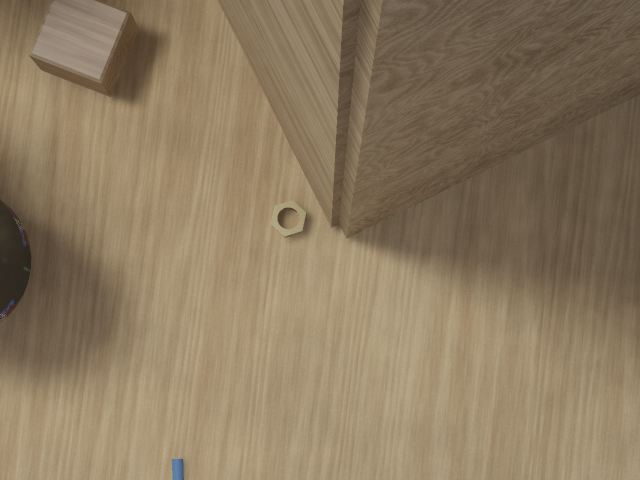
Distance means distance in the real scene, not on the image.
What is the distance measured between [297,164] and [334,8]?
0.348 metres

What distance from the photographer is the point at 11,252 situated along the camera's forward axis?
1.940 ft

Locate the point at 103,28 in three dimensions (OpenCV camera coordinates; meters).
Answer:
(-0.083, -0.081, 0.616)

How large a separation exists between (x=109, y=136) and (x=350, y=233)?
0.105m

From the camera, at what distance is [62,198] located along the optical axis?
25.20 inches

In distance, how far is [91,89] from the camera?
0.642 metres

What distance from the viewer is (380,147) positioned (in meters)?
0.427

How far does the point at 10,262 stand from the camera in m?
0.590

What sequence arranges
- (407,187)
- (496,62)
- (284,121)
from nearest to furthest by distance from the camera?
(496,62) → (407,187) → (284,121)

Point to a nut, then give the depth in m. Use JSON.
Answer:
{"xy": [285, 207], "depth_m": 0.633}

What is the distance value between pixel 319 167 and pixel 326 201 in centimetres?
5.2

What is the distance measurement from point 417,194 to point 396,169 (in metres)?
0.110

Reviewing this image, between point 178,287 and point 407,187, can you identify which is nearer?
point 407,187

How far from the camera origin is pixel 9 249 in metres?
0.588

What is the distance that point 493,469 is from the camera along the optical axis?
24.77 inches

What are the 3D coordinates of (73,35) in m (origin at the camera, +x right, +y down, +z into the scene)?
(-0.095, -0.079, 0.616)

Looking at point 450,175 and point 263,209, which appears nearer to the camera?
point 450,175

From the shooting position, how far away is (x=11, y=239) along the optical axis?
0.594 metres
